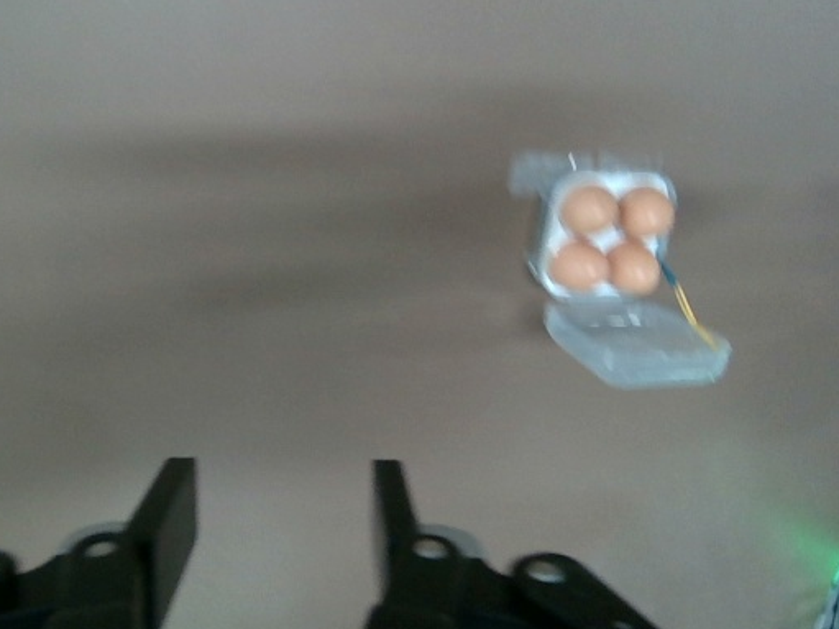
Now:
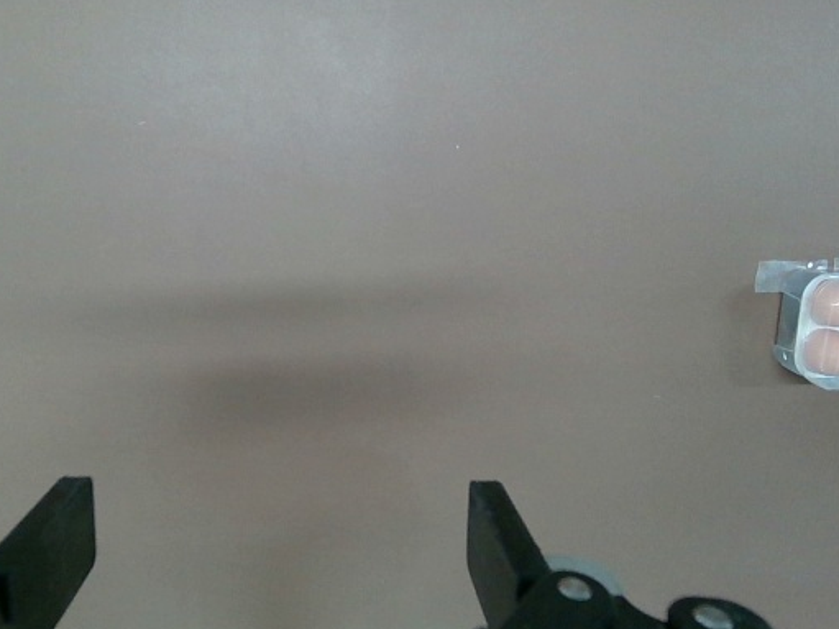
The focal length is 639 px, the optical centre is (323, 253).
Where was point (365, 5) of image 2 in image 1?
out of view
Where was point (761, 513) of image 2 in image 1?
[501, 423]
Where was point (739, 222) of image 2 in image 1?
[492, 106]
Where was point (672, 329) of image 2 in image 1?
[410, 233]
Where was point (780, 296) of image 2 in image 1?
[535, 195]
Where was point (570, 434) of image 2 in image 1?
[293, 353]
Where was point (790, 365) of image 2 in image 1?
[536, 275]
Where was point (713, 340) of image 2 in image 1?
[458, 246]
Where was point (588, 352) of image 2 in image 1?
[311, 261]
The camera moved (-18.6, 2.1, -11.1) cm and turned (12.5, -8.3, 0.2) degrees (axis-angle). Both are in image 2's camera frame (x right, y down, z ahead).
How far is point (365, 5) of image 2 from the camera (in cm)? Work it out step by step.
Same point in image 1: out of view, so can't triangulate
Depth by eye ≈ 54.2 cm
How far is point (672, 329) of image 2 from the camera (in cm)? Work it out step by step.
Same point in image 1: (410, 233)
Lens distortion: small
Without the rotation = (410, 233) rotated by (-12.5, 8.3, -0.2) degrees = (510, 375)
Disparity in x = 510 − 672 = -162 px
Pixels from centre = 510 − 323 = 187 px
Depth = (focal length × move right − pixels from centre × move ahead) / disparity = (639 × (-18.6) − 187 × (-11.1)) / (-162) = (-11885.4 − (-2075.7)) / (-162) = -9809.7 / (-162) = 60.6 cm
